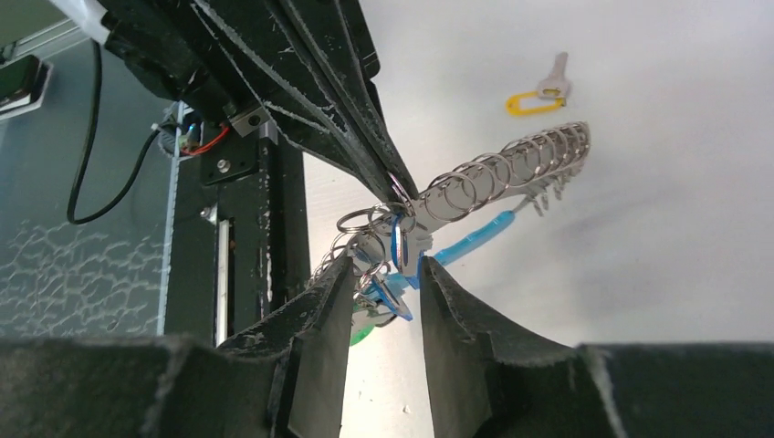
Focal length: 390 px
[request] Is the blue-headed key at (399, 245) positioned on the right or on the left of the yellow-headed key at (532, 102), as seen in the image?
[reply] left
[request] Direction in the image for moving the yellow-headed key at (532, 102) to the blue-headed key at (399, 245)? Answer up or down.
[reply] down
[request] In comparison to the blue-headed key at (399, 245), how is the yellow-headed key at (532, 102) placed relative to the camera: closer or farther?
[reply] farther
